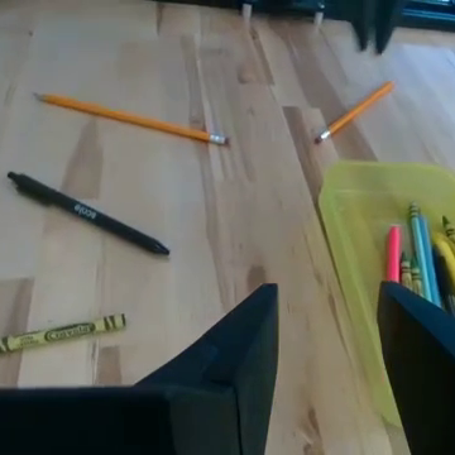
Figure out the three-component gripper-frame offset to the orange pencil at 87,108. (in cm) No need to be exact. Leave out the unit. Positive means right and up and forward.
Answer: -20, +3, +31
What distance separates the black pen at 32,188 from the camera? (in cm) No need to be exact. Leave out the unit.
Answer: 32
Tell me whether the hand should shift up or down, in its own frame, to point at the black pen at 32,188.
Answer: down
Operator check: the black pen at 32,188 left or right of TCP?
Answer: left
